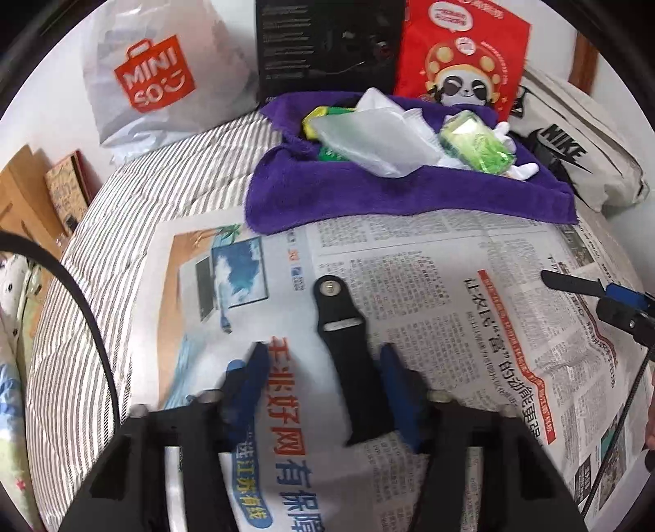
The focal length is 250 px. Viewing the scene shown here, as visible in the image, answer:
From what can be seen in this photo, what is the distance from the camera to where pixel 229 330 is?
0.13 metres

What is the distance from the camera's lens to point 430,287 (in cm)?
14.7

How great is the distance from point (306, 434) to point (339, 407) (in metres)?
0.02

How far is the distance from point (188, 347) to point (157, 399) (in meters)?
0.04

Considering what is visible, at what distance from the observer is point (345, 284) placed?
0.15 meters

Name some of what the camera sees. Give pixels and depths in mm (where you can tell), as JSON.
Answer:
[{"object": "MINISO bag", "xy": [155, 78]}, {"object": "striped bed cover", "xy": [102, 266]}, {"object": "newspaper", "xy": [471, 327], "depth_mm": 132}, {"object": "short black watch strap", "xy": [348, 368], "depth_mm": 120}, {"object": "black box", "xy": [328, 41]}, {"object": "red panda bag", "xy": [462, 48]}]

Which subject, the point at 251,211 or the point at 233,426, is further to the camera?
the point at 251,211

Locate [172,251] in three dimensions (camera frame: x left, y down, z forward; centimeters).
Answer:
(11.1, -2.4, 15.9)

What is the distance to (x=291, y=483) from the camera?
0.09 meters

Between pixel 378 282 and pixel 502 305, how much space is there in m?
0.09

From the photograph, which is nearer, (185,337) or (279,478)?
(279,478)

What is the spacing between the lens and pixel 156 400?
10.5cm

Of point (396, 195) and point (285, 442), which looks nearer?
point (285, 442)

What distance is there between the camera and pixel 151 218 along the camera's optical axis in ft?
0.60

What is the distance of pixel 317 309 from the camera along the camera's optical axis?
5.43 inches

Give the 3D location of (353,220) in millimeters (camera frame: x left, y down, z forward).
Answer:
(-21, -46, 175)

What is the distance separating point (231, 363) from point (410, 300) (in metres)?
0.11

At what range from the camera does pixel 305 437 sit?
0.10 metres
